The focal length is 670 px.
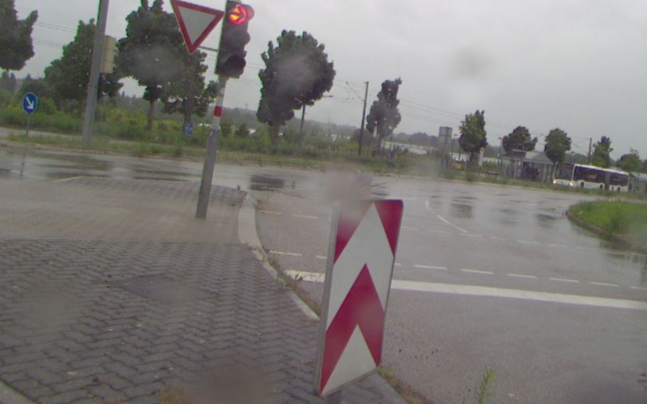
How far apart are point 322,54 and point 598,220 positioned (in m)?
33.5

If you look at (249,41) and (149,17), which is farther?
(149,17)

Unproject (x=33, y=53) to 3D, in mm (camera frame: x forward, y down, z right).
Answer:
(40664, -8448, -16857)

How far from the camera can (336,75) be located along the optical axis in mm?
50685

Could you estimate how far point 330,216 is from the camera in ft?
44.8

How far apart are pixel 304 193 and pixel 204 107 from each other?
4820 cm

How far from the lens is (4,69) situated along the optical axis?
40.6 m

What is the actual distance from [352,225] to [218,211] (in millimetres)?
2490

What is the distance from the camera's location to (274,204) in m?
14.5

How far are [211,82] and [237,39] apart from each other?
181 feet

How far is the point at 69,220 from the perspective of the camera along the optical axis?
29.5 ft

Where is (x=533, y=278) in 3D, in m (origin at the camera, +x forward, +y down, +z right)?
(9.35, 1.06, 3.00)

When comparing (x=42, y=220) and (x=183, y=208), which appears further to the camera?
(x=183, y=208)

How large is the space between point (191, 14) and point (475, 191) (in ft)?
72.8

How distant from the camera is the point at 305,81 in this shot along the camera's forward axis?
163 feet

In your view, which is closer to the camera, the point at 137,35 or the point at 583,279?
the point at 583,279

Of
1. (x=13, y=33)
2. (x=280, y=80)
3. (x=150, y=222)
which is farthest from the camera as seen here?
(x=280, y=80)

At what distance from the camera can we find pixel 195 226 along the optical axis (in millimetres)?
10015

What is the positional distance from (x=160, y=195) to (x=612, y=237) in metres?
11.7

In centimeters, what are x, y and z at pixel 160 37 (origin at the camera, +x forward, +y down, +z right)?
(4336, -1020, -1031)

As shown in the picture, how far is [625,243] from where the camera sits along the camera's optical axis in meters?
16.3

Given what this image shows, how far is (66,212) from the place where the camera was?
31.3 feet

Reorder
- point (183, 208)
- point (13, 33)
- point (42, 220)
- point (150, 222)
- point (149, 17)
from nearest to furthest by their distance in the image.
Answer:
point (42, 220)
point (150, 222)
point (183, 208)
point (13, 33)
point (149, 17)
